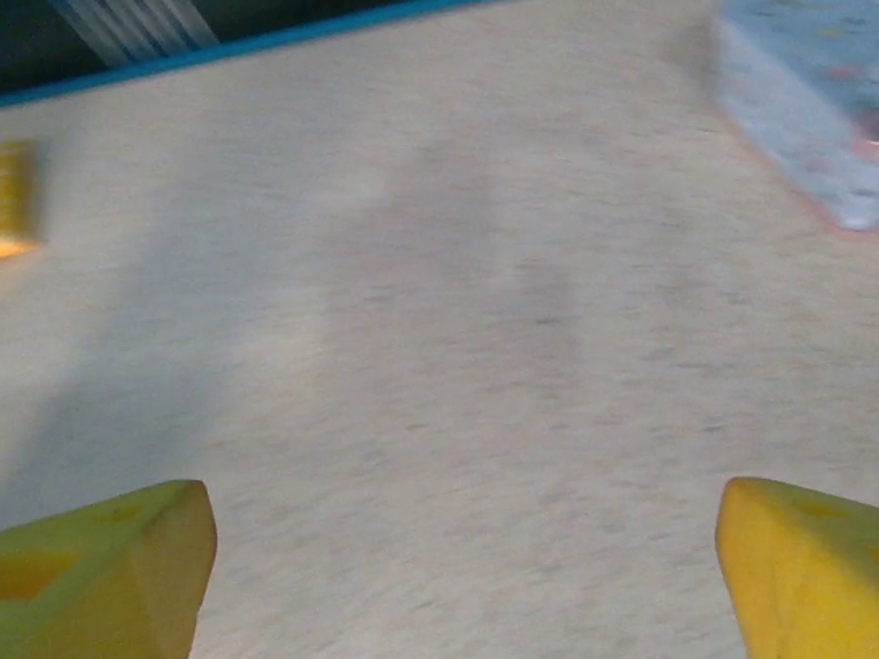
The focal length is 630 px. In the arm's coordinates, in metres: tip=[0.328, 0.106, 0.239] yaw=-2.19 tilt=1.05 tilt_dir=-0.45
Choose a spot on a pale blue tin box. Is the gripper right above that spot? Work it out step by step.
Pale blue tin box: pixel (844, 62)
Where the gripper would land: (613, 620)
Gap right in the picture ≈ 0.144 m
Gap up in the picture ≈ 0.217 m
Picture right, in the arm's axes = (cos(yaw), sin(yaw)) = (cos(-2.19), sin(-2.19)) = (-0.580, -0.814)
Picture up, in the arm's axes = (-sin(yaw), cos(yaw)) = (0.814, -0.580)
Move = gap right × picture right + gap up × picture up = 0.144 × (-0.580, -0.814) + 0.217 × (0.814, -0.580) = (0.093, -0.243) m
New position = tip + move = (0.328, 0.106) + (0.093, -0.243) = (0.421, -0.137) m
Length of the move = √(0.093² + (-0.243)²) = 0.260 m
Lined up (within 0.02 m)? 0.260 ≥ 0.02, so no
